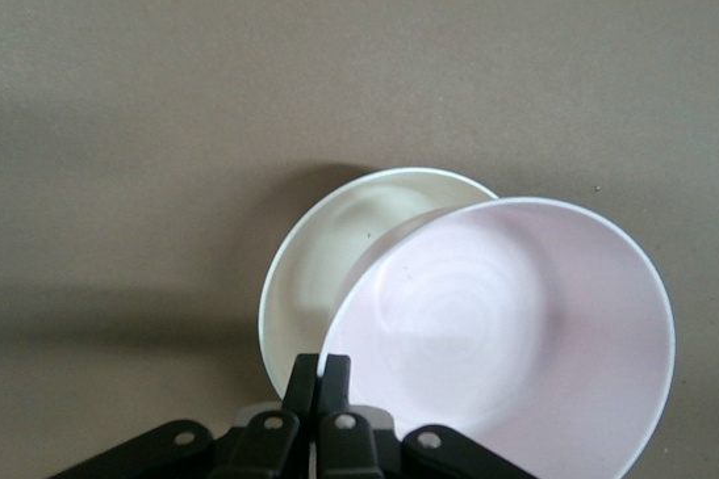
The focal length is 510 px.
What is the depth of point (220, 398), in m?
0.232
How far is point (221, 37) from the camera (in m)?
0.206
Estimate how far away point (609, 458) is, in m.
0.172
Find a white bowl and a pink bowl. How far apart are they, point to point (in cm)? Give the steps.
White bowl: at (330, 273), depth ≈ 22.9 cm
Pink bowl: at (514, 339), depth ≈ 20.1 cm
Difference across the image ≈ 7.7 cm
Depth difference = 22.9 - 20.1 = 2.8 cm
Total distance = √(difference across the image² + depth difference²) = √(7.7² + 2.8²) = 8.2 cm
